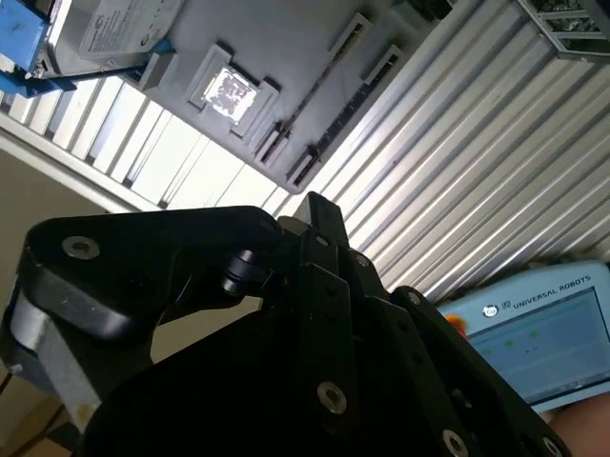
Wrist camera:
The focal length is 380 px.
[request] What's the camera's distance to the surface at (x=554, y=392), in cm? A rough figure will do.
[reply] 47
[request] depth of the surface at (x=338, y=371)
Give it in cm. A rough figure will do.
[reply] 7
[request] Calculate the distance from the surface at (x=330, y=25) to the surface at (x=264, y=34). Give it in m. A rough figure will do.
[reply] 0.05
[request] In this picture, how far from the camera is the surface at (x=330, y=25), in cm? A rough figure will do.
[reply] 30
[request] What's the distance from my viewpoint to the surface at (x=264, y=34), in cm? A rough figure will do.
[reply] 30
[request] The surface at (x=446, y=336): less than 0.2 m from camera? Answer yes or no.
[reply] yes
